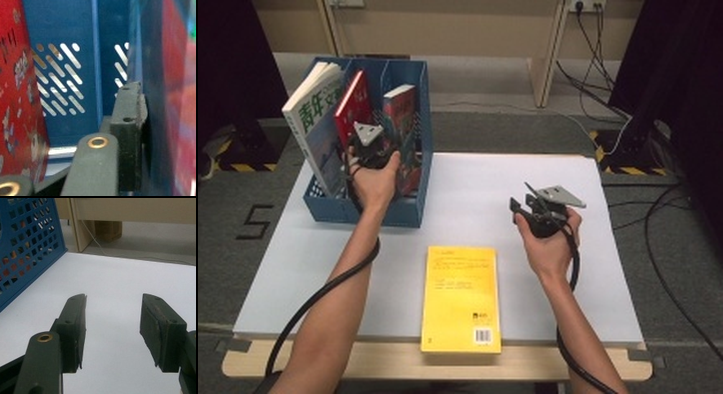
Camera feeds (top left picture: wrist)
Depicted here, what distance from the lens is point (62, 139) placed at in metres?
0.31

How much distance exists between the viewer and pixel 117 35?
9.21 inches

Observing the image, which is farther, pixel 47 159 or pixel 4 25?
pixel 47 159

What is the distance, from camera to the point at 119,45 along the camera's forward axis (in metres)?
0.24

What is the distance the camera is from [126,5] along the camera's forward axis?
217 mm

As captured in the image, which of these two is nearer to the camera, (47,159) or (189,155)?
(189,155)

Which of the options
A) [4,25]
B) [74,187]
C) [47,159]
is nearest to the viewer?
[74,187]

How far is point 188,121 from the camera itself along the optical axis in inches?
2.29

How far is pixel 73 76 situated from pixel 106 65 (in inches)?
1.43

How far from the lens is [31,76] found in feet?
0.80

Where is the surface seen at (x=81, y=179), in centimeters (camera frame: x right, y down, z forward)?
(-0.3, 1.9, 6.0)

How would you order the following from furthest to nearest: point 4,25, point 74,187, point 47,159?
point 47,159 > point 4,25 > point 74,187

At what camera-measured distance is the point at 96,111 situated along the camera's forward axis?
0.947 feet

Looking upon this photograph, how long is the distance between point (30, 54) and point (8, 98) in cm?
6.7

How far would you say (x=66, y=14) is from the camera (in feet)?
0.73

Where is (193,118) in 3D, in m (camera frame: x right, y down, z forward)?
(0.023, 0.005, 0.058)

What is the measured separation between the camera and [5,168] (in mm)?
183

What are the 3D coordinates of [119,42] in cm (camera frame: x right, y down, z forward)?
(2.1, -5.4, 23.8)

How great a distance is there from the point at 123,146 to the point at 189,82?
34mm

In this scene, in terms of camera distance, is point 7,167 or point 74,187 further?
point 7,167

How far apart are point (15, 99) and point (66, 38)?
7.4 centimetres

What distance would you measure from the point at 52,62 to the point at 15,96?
0.06 m

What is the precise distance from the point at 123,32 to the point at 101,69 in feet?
0.15
